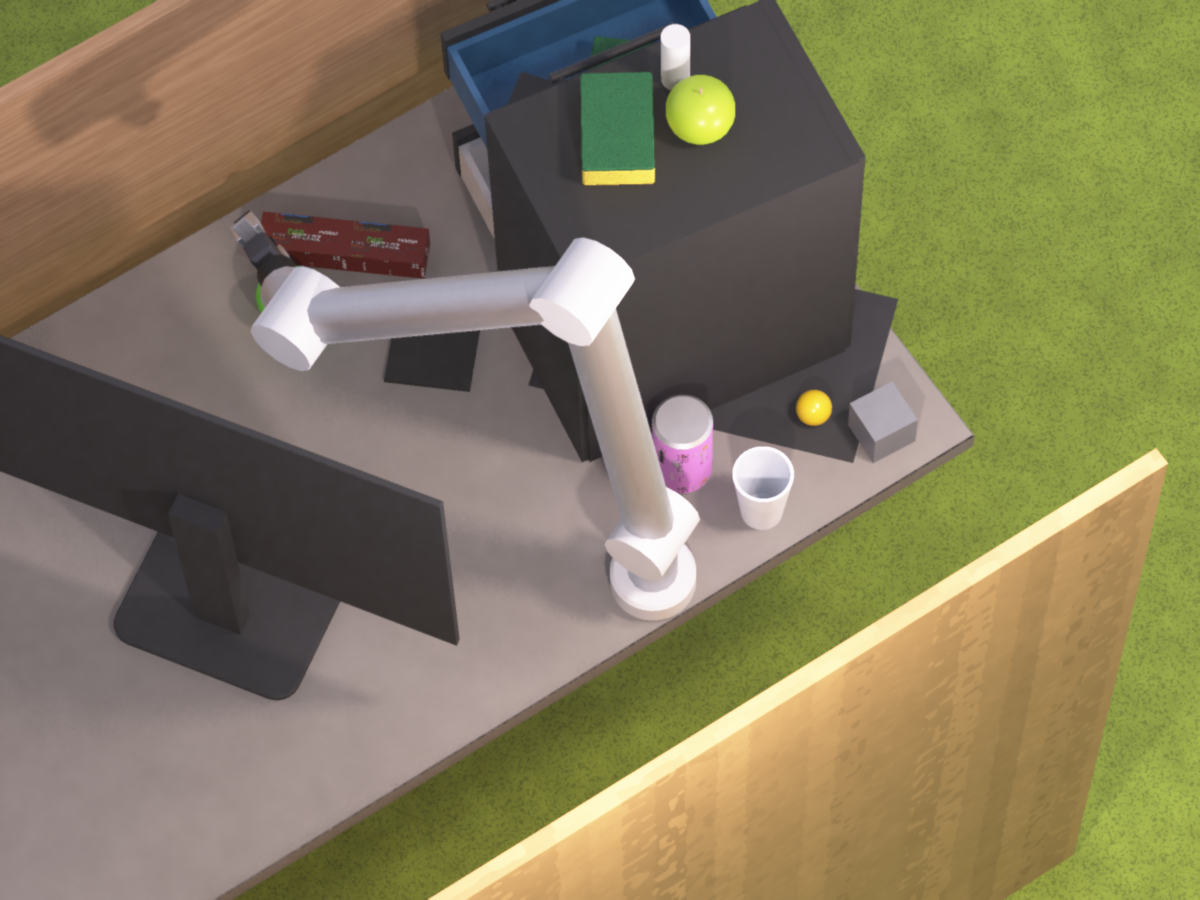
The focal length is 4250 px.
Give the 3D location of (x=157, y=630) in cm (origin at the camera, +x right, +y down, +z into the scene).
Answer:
(-48.3, 19.7, 463.4)

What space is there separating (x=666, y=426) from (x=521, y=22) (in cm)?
46.8

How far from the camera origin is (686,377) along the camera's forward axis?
4.65 metres

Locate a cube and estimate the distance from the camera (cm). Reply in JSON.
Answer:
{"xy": [882, 422], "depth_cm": 467.8}

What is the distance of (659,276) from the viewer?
173.45 inches

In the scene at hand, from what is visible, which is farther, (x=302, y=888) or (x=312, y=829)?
(x=302, y=888)

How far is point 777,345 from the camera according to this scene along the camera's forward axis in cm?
468.2

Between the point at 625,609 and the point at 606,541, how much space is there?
138 mm

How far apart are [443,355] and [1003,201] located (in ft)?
3.89

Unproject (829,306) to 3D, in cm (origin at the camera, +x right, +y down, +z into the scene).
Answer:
(25.2, -15.7, 465.6)

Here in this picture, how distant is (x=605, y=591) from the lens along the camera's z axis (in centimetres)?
465.6

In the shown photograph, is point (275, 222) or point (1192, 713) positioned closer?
point (275, 222)

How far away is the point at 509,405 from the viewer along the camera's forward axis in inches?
187.26

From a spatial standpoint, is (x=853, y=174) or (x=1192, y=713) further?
(x=1192, y=713)

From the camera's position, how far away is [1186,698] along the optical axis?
17.651 ft

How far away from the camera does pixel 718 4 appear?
583.5 cm

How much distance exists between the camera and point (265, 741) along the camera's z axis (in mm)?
4587

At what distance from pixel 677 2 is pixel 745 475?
1.749 ft

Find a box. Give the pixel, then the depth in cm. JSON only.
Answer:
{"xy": [350, 244], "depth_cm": 480.6}
